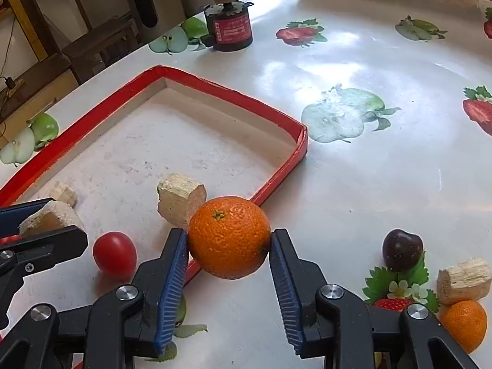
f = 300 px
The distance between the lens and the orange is 11.2 cm.
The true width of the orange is 3.4 cm.
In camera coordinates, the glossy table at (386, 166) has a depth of 21.7 cm.
